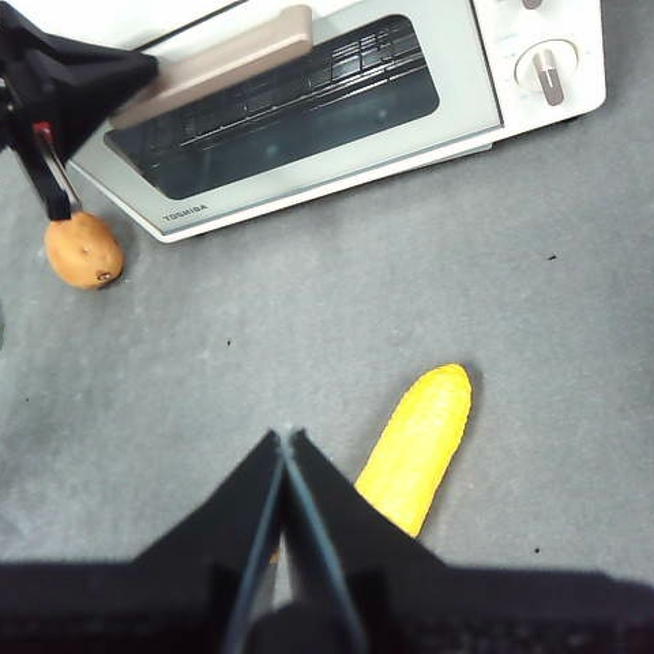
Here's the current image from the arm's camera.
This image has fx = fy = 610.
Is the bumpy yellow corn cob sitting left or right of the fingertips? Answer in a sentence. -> It's right for the bumpy yellow corn cob.
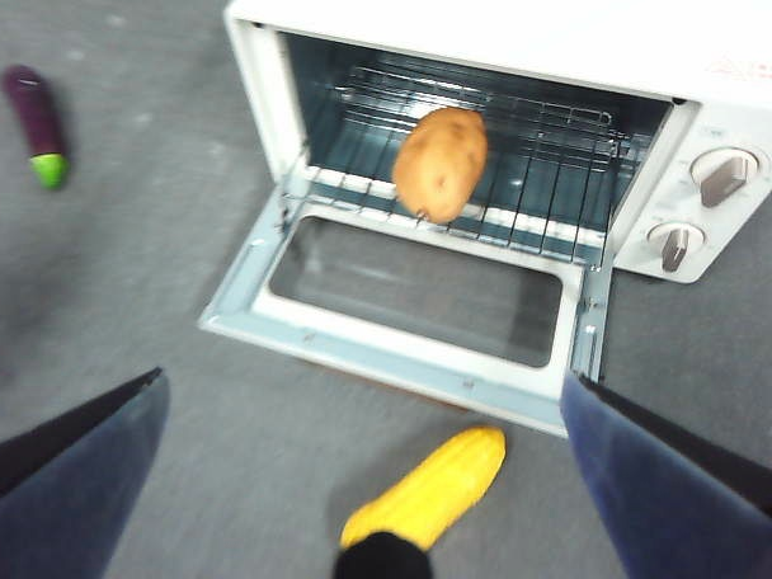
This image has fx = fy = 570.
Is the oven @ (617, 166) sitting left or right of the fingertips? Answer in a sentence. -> It's right for the oven.
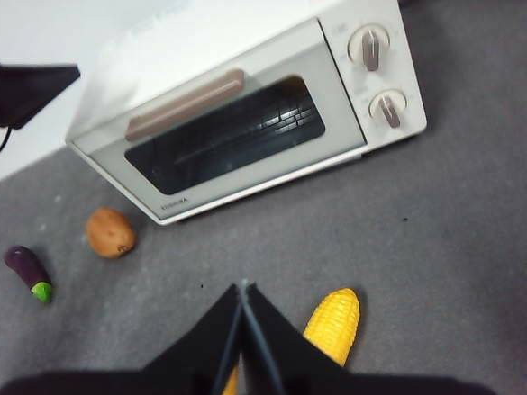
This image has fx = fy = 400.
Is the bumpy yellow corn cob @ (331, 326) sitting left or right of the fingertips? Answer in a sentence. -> It's right for the bumpy yellow corn cob @ (331, 326).
